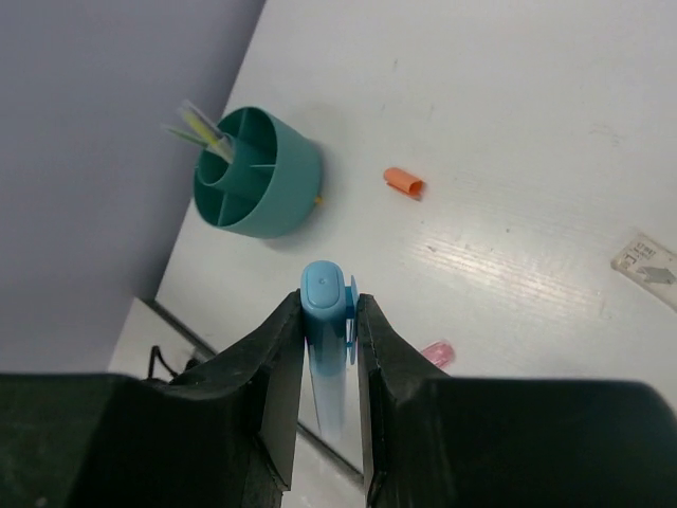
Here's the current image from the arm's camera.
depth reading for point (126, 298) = 27.6 inches.
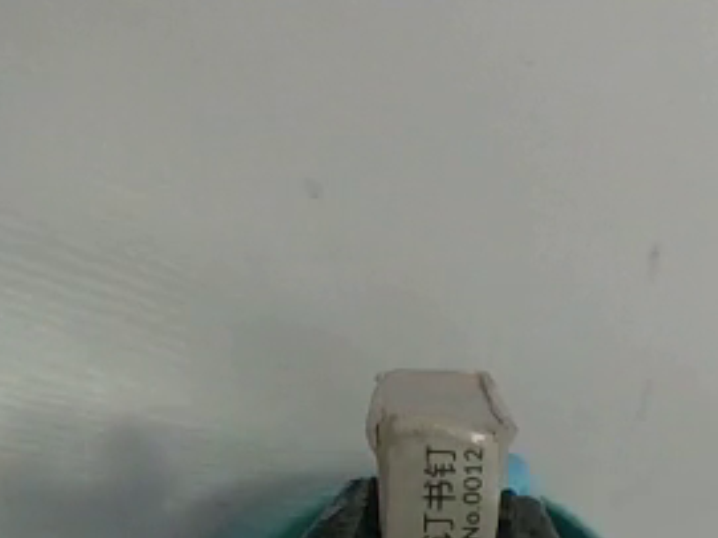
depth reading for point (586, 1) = 17.0 inches.
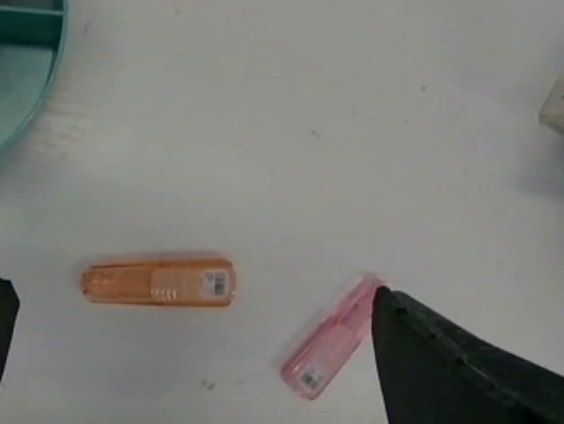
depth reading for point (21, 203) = 13.5 inches.
